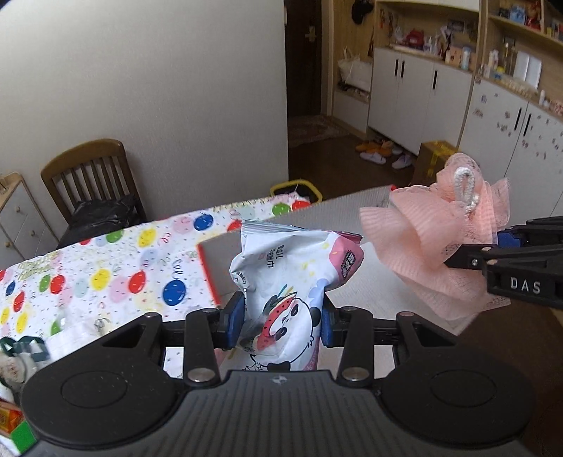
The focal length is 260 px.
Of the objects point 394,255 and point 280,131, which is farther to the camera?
point 280,131

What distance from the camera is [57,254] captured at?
40.3 cm

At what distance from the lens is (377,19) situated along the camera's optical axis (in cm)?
150.3

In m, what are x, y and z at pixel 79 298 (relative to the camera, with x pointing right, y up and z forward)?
(-0.330, -0.106, 0.333)

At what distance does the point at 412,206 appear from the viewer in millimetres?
154

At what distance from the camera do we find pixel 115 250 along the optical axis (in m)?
0.410

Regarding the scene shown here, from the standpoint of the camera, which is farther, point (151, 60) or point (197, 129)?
point (197, 129)

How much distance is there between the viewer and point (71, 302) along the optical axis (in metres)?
0.326

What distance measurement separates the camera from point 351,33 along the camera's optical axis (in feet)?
6.685

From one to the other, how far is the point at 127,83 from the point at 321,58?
227.3 centimetres

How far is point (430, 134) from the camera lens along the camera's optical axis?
155.2 centimetres

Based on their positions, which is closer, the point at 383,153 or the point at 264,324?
the point at 264,324

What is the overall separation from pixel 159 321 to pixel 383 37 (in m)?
2.449

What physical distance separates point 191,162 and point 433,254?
1.087 m

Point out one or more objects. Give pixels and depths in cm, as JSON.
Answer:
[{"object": "panda-print snack pouch", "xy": [292, 278], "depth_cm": 12.6}, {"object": "red-edged box", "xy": [208, 274], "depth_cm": 24.8}]

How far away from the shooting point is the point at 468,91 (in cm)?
111.9

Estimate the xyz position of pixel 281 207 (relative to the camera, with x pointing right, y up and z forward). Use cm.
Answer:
(0.3, 4.7, 47.5)

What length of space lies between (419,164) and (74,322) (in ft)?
5.825
